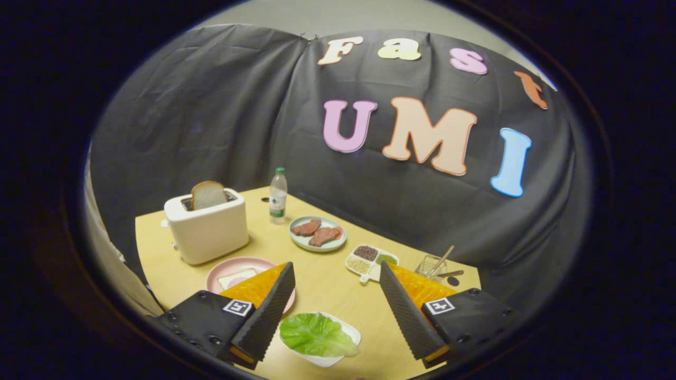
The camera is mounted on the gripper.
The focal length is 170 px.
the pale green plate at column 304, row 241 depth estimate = 54.8 cm
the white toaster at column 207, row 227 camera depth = 30.7 cm
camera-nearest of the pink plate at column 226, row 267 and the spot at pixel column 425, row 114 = the pink plate at column 226, row 267
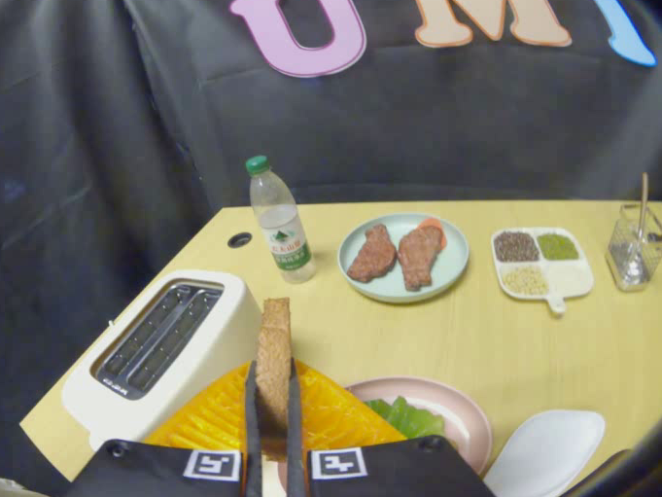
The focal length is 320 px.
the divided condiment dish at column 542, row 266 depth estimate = 40.2 cm
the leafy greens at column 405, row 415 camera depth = 27.0 cm
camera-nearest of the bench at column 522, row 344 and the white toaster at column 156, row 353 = the white toaster
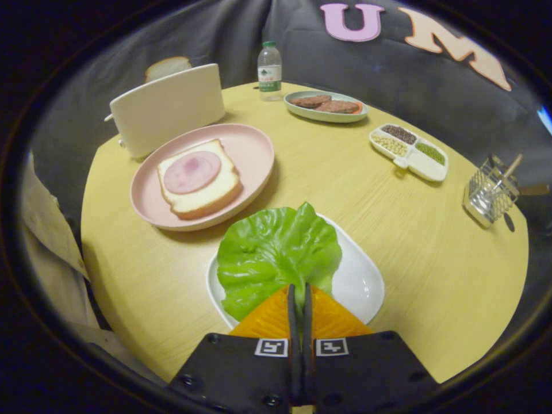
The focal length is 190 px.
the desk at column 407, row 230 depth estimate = 19.0 cm
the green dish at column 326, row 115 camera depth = 31.7 cm
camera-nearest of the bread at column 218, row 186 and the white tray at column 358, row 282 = the white tray
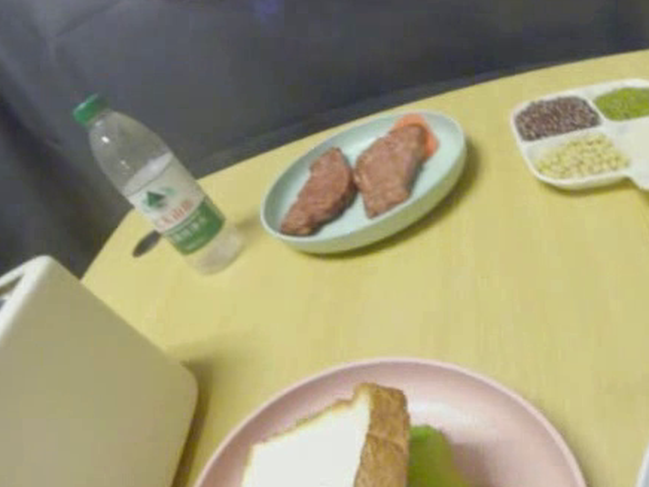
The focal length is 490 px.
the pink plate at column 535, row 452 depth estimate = 18.2 cm
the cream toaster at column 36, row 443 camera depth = 20.8 cm
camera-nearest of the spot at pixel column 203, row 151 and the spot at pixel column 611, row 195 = the spot at pixel column 611, row 195
